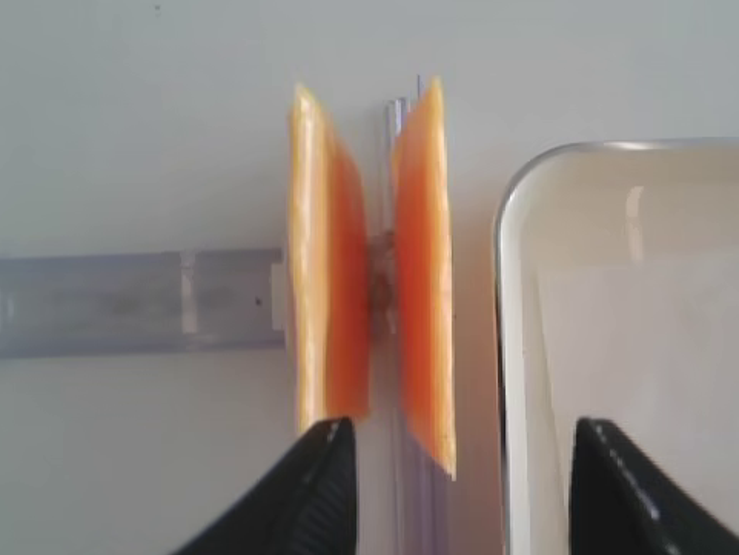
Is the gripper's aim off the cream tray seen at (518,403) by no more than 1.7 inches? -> no
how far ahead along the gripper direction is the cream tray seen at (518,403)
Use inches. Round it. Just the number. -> 5
